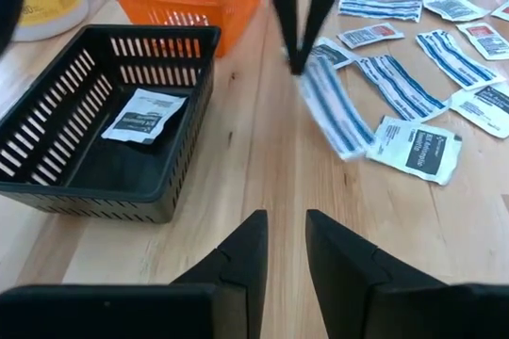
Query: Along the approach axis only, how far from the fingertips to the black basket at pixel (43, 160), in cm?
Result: 9.4 centimetres more.
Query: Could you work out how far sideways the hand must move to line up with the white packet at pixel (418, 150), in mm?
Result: Close to 103 millimetres right.
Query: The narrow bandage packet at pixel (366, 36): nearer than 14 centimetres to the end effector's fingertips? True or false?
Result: false
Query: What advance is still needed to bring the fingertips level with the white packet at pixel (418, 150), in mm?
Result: The white packet at pixel (418, 150): 113 millimetres.
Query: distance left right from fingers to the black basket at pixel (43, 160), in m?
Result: 0.154 metres left, roughly.
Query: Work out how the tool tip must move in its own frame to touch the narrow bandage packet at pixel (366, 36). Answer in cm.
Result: Move 9.7 centimetres right, 8.0 centimetres up and 24.3 centimetres forward.
